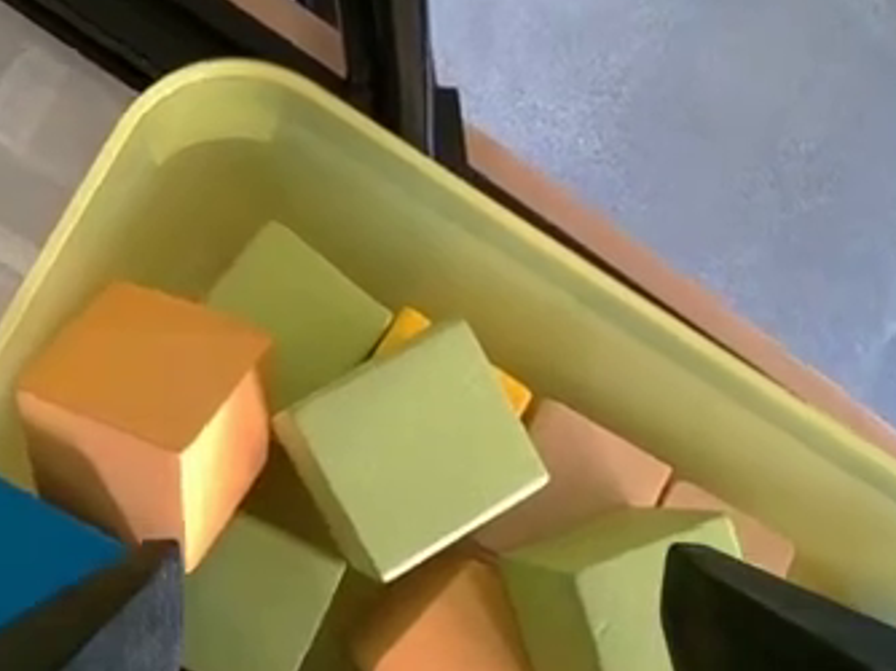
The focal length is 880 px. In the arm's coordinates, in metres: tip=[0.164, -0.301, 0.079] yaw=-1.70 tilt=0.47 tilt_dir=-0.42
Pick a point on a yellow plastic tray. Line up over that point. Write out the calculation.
Yellow plastic tray: pixel (280, 127)
Going straight down, the gripper lands at: (387, 587)
Gap right in the image ≈ -0.016 m
Gap up in the image ≈ 0.069 m
Image right, in the arm's axes = (cos(yaw), sin(yaw)) = (cos(-1.70), sin(-1.70)) = (-0.129, -0.992)
Image up, in the arm's axes = (-sin(yaw), cos(yaw)) = (0.992, -0.129)
Move = gap right × image right + gap up × image up = -0.016 × (-0.129, -0.992) + 0.069 × (0.992, -0.129) = (0.071, 0.007) m
New position = tip + move = (0.164, -0.301) + (0.071, 0.007) = (0.235, -0.294) m
Distance to move = √(0.071² + 0.007²) = 0.071 m
Lined up before the move (within 0.02 m)? 0.071 ≥ 0.02, so no
